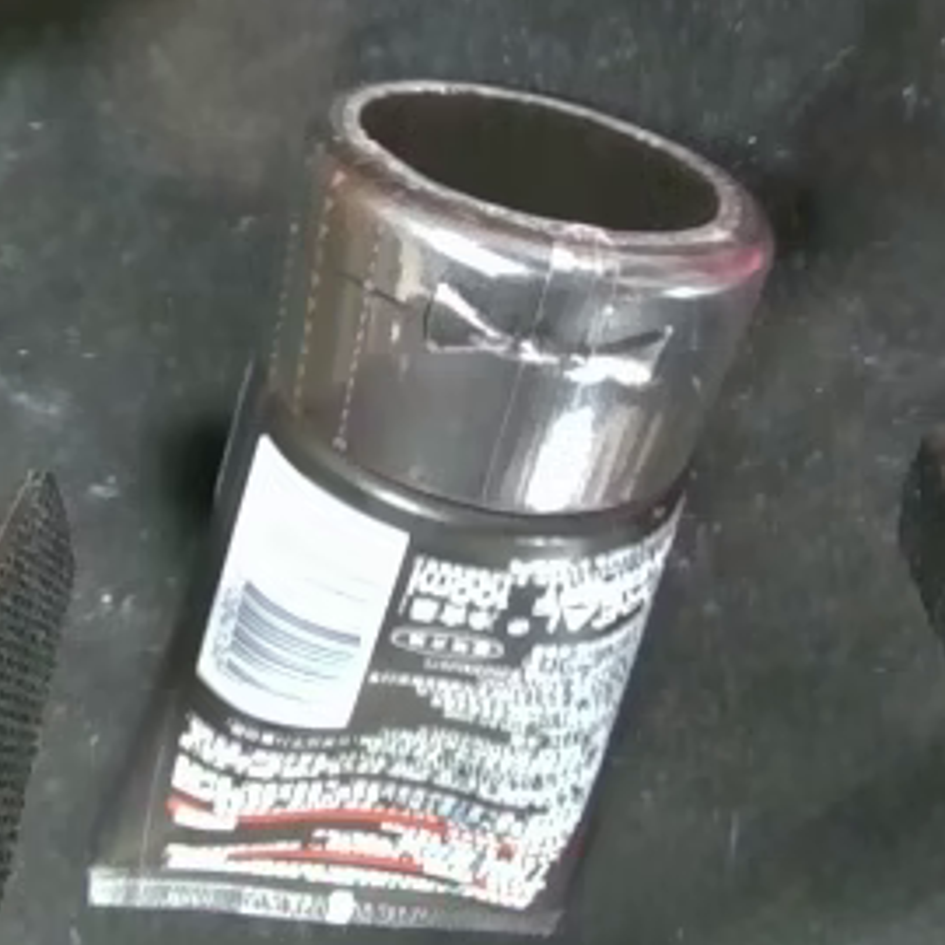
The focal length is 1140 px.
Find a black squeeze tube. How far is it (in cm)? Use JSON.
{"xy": [530, 250], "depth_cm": 9.3}
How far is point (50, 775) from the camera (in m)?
0.17
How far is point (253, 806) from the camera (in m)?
0.15
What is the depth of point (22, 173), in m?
0.13
